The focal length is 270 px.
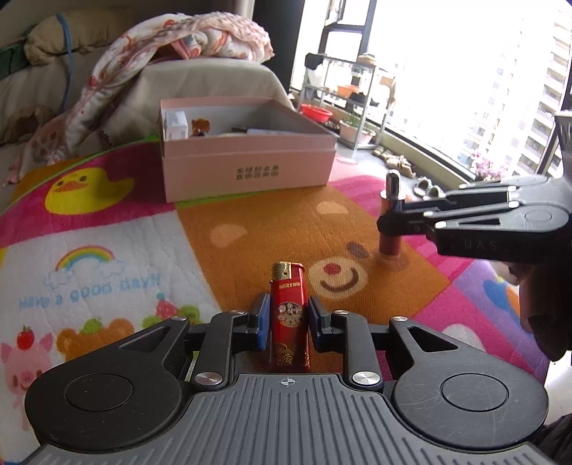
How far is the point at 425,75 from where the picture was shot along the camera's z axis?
182.7 centimetres

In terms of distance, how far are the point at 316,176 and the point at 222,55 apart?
0.35 metres

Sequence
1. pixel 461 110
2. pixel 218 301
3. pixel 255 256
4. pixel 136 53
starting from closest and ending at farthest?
pixel 218 301 → pixel 255 256 → pixel 136 53 → pixel 461 110

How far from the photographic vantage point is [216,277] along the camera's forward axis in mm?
191

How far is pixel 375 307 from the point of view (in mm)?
190

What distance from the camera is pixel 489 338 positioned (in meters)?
0.17

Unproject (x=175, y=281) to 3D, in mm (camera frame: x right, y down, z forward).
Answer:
(-81, 33, 181)

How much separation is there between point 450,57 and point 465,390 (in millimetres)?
2579

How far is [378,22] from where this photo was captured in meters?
1.88

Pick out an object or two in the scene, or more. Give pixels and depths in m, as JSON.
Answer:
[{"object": "red lighter", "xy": [289, 315], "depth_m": 0.129}, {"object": "colourful mat", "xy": [107, 233], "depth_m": 0.201}]

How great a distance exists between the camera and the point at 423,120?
201.9 centimetres

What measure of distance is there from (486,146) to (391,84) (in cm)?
94.1

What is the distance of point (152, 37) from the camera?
1.074 feet

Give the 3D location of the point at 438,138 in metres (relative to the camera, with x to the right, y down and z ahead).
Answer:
(1.340, -0.864, 1.975)

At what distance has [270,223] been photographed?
0.827 feet

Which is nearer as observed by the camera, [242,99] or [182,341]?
[182,341]

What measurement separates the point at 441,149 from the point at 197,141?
2.33 m

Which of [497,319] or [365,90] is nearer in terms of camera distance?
[497,319]
